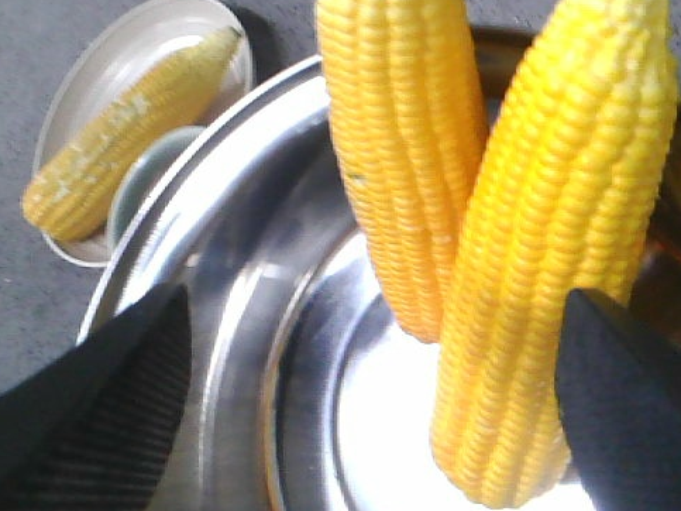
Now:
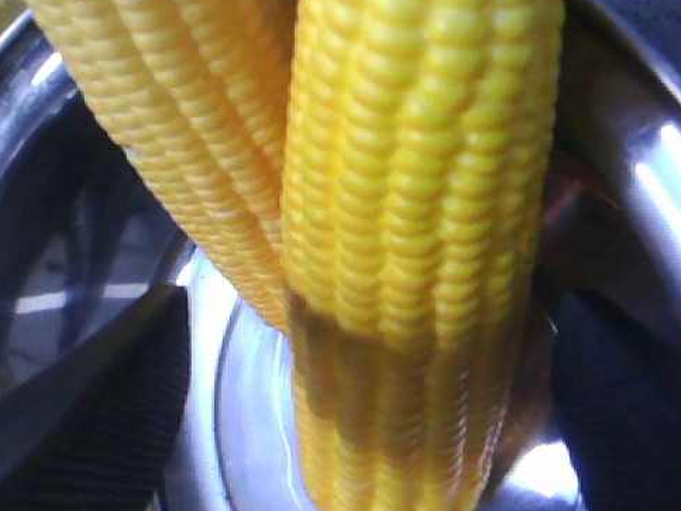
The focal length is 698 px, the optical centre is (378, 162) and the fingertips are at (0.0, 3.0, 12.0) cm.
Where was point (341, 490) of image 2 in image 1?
[473, 435]
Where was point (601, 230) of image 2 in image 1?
[672, 286]
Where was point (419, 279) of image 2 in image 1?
[567, 268]
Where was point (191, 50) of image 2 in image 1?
[427, 117]
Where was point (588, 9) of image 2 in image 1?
out of view
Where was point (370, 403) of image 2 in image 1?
[513, 360]
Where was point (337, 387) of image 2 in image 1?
[490, 346]
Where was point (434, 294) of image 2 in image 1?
[574, 280]
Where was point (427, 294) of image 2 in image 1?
[570, 280]
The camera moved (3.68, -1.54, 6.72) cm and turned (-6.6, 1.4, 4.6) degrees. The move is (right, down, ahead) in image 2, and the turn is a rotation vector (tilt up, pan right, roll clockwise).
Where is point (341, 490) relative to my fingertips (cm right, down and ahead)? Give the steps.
In image 1: (473, 435)
Lens distortion: small
Corrected for the turn = (473, 435) rotated by (6.6, -1.4, -4.6) degrees = (470, 338)
Parallax in y = 338 - 490 = -152 px
Pixels from centre = 338 - 162 = 176 px
Depth = (focal length * move down - pixels from centre * move ahead) / parallax = (698 * (-1.54) - 176 * 6.72) / (-152) = (-1074.92 - 1182.72) / (-152) = -2257.64 / (-152) = 14.9 cm
Right of the camera = (x - centre x) * depth / focal length = (341 - 378) * 14.9 / 698 = -0.8 cm
Down from the camera = (y - centre y) * depth / focal length = (490 - 162) * 14.9 / 698 = 7.0 cm
From the fingertips = (right, down, depth) - fingertips = (-0.8, 7.0, 14.9) - (0.0, 3.0, 12.0) = (-0.8, 4.0, 2.9) cm
Would closing now pinch that exact spot? no
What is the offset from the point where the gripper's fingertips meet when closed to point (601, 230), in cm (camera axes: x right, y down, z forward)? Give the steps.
In image 1: (672, 286)
Lens distortion: small
Corrected for the turn = (672, 286) rotated by (6.6, -1.4, -4.6) degrees = (654, 181)
Parallax in x = 654 - 601 = 53 px
Pixels from centre = 654 - 378 = 276 px
Depth = (focal length * move right - pixels from centre * move ahead) / parallax = (698 * 3.68 - 276 * 6.72) / 53 = (2568.64 - 1854.72) / 53 = 713.92 / 53 = 13.5 cm
Right of the camera = (x - centre x) * depth / focal length = (601 - 378) * 13.5 / 698 = 4.3 cm
Down from the camera = (y - centre y) * depth / focal length = (230 - 162) * 13.5 / 698 = 1.3 cm
From the fingertips = (right, down, depth) - fingertips = (4.3, 1.3, 13.5) - (0.0, 3.0, 12.0) = (4.3, -1.7, 1.5) cm
Would closing now pinch that exact spot? no
